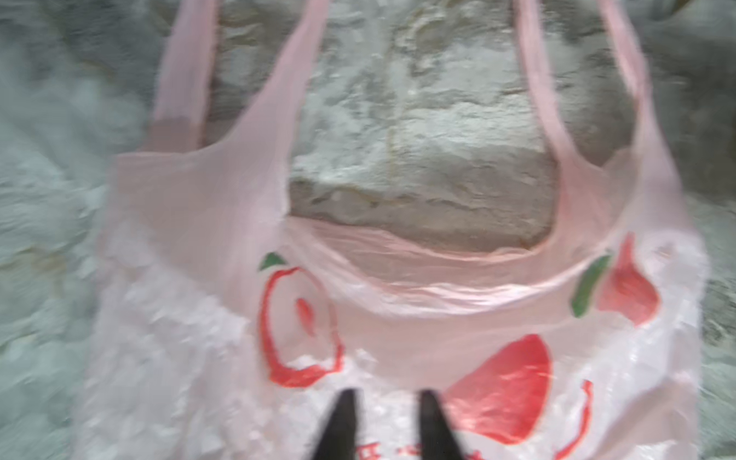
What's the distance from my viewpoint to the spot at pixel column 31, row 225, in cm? 18.2 centimeters
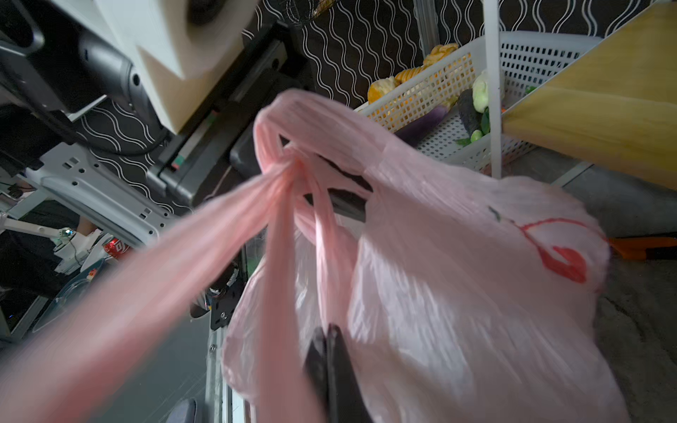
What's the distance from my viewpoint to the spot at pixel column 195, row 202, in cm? 10.0 centimeters
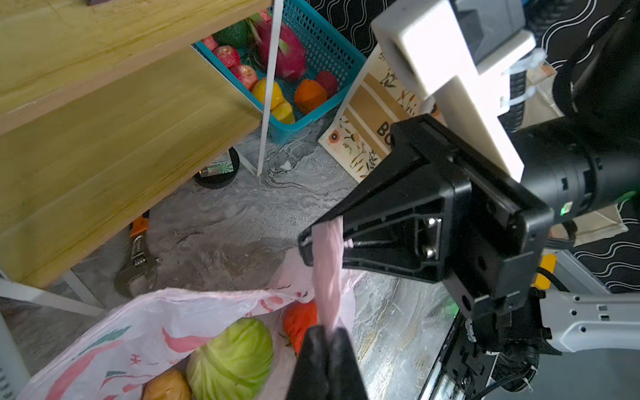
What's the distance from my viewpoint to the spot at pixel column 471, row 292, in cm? 15.3 centimeters
